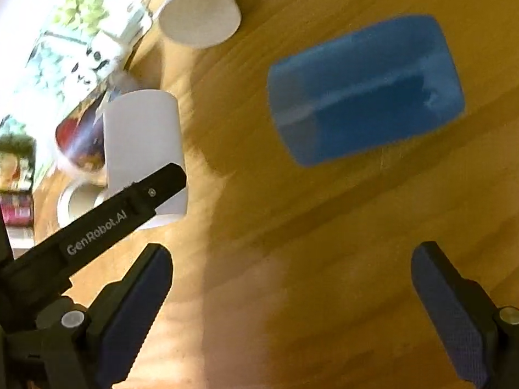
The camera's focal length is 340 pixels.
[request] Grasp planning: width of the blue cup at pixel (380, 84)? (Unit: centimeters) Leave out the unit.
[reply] 6.3
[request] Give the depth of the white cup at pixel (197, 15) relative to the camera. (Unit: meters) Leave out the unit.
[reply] 0.263
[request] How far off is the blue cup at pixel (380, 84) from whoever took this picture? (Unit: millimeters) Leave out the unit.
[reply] 162
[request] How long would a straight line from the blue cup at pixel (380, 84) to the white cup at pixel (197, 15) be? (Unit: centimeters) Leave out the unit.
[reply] 18.1
